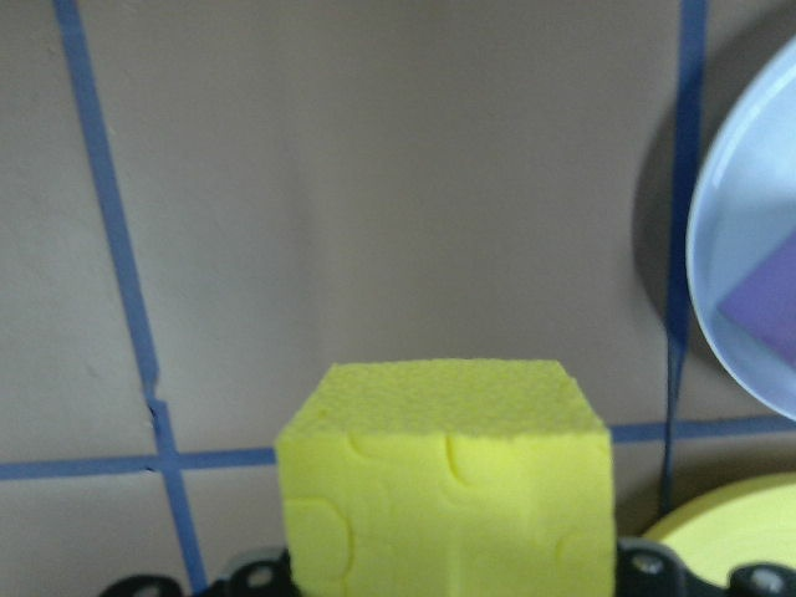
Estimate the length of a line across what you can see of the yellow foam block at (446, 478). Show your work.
Physical size ≈ 5.6 cm
Opposite edges: (279, 478), (612, 478)
Apparent size = 612 - 279 = 333 px
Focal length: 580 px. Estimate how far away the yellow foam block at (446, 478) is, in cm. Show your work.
Depth = focal length * physical size / apparent size = 580 * 5.6 / 333 = 9.8 cm
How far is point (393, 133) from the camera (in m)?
0.236
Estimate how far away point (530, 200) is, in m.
0.241
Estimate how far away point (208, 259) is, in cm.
25.6
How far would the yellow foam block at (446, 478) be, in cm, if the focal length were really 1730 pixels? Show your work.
Depth = focal length * physical size / apparent size = 1730 * 5.6 / 333 = 29.1 cm
